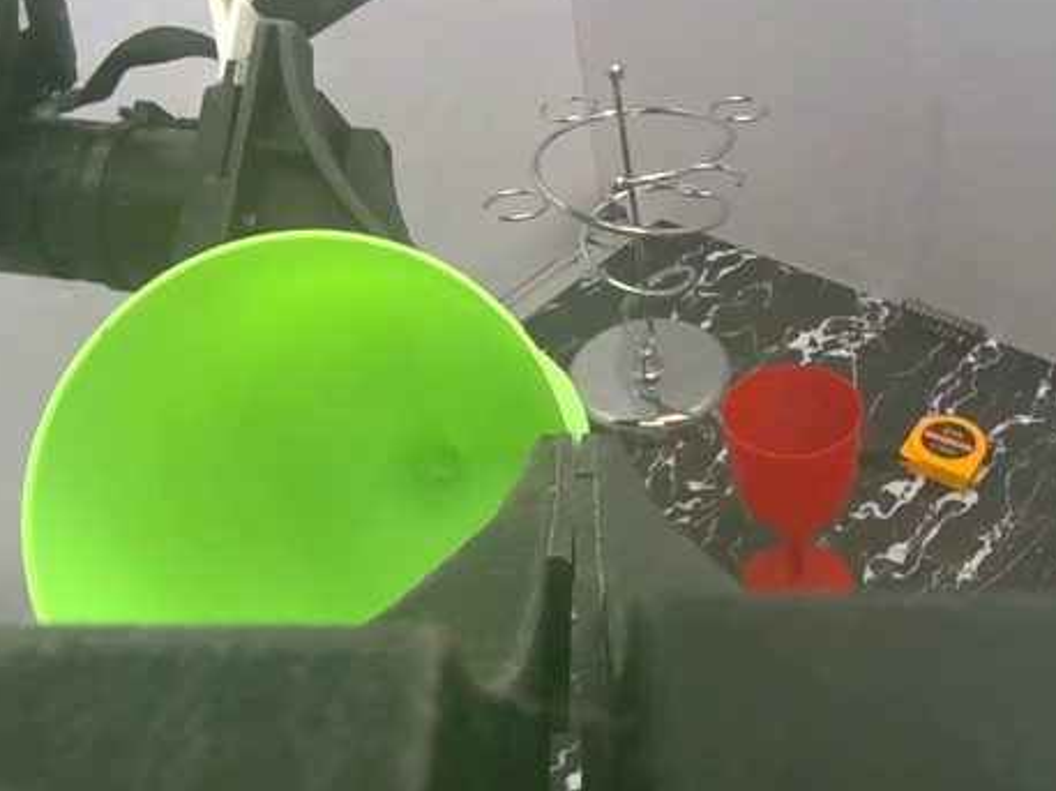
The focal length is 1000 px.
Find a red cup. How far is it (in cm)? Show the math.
Position in the image: (789, 413)
Opposite edges: (734, 479), (854, 479)
Apparent size = 854 - 734 = 120 px
Physical size: about 7.1 cm
Distance = focal length * physical size / apparent size = 1000 * 7.1 / 120 = 59.2 cm
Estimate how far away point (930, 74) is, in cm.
78.6
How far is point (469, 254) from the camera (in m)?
1.03
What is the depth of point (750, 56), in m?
0.90
